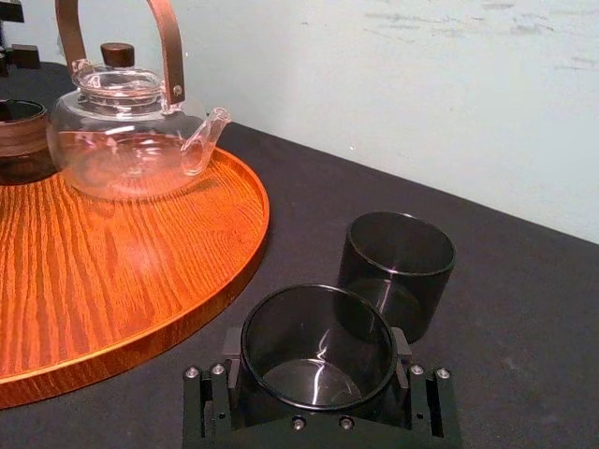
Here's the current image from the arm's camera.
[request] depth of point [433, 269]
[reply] 237 mm or so.
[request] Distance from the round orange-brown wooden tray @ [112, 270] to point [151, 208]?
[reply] About 85 mm apart.
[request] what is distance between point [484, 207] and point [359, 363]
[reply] I get 275 mm.
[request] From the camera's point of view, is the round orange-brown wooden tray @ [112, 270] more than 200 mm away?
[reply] Yep.
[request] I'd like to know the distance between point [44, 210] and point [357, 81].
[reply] Close to 342 mm.
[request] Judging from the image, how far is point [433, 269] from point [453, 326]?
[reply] 42 mm or so.
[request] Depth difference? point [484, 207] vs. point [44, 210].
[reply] 79 mm.
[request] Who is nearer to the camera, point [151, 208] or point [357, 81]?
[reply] The closer one is point [151, 208].
